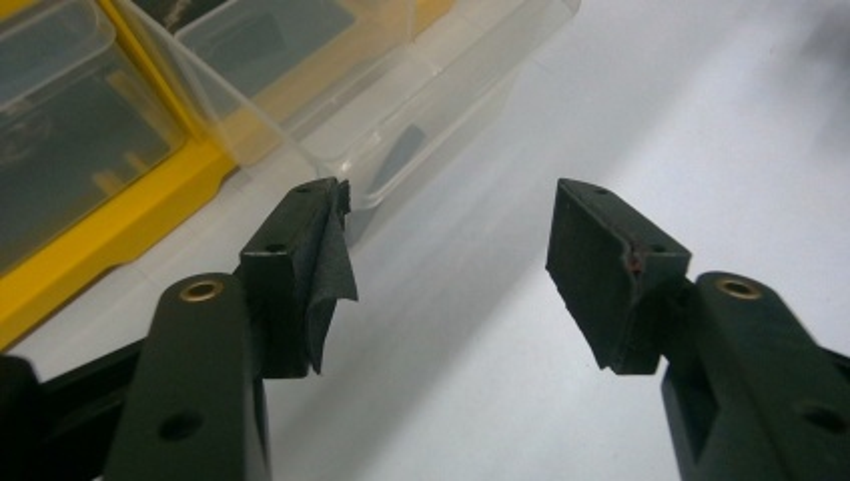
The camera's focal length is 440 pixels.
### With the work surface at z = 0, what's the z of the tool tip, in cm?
The tips are 10.5 cm up.

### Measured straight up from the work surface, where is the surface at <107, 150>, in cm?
Its height is 4.3 cm.

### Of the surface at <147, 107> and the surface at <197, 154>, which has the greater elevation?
It's the surface at <147, 107>.

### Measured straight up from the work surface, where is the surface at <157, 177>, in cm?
Its height is 2.6 cm.

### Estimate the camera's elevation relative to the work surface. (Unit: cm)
The camera is at 20.1 cm.

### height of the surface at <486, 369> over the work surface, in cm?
Its height is 0.0 cm.

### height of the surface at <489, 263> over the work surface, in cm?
It's 0.0 cm up.

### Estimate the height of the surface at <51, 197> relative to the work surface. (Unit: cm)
Its height is 4.1 cm.

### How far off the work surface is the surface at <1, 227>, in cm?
Its height is 4.3 cm.

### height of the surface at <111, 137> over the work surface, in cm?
Its height is 4.7 cm.

